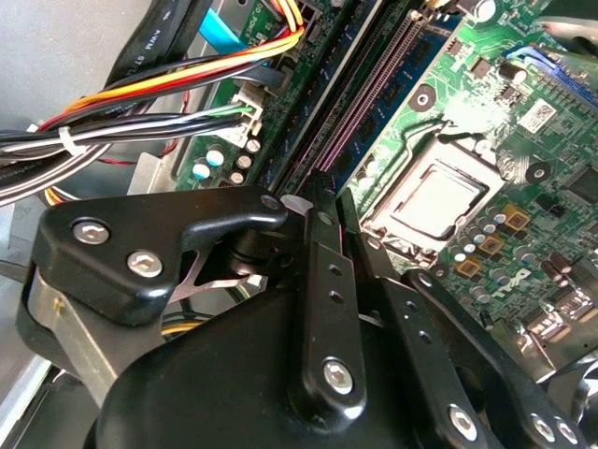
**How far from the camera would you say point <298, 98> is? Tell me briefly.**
15.6 centimetres.

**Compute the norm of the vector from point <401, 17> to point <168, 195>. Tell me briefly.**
approx 11.1 centimetres

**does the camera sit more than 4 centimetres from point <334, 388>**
Yep

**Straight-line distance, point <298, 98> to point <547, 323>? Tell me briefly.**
About 21.6 centimetres apart.

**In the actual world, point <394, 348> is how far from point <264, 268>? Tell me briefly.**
Close to 4.5 centimetres.

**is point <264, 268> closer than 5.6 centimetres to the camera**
Nope

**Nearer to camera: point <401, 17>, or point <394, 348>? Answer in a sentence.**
That would be point <394, 348>.

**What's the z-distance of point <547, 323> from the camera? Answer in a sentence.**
I'd estimate 23.7 centimetres.

